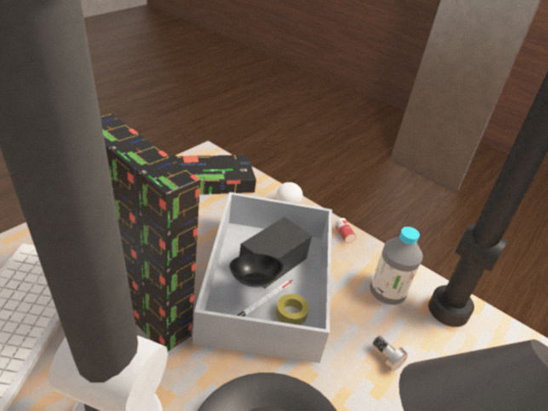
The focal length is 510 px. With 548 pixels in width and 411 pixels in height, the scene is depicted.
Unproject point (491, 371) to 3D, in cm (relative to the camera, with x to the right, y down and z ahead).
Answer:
(15.4, 11.8, 35.5)

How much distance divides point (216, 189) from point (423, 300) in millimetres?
479

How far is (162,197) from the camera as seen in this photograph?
0.603m

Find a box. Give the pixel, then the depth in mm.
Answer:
[280,244], 907 mm

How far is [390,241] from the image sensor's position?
88.4 centimetres

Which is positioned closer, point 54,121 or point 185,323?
point 54,121

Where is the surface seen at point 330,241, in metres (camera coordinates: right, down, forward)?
(0.101, 0.066, 0.913)

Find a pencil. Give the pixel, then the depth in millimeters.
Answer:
(264, 299), 870 millimeters

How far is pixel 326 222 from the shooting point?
0.995 meters

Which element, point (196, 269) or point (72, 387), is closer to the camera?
point (72, 387)

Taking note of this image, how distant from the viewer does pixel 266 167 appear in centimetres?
291.0

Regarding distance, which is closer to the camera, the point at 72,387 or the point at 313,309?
the point at 72,387

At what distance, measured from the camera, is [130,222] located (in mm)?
687

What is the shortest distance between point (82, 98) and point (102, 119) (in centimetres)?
38.8

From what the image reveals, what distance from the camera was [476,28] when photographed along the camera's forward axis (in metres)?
2.518

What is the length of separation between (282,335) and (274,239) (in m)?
0.202

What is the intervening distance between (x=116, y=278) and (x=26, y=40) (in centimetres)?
23.0

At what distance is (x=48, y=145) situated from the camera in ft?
1.097

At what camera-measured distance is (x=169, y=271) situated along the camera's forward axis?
67.8cm
